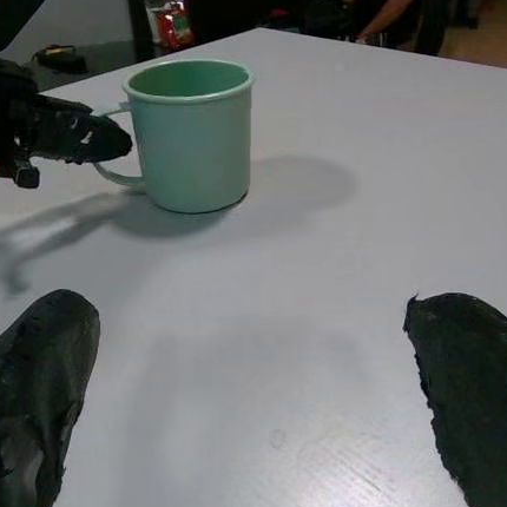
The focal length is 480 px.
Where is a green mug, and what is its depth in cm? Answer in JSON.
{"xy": [189, 106], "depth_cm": 27.9}
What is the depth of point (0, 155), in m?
0.255
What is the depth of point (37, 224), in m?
0.329
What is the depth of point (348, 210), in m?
0.311
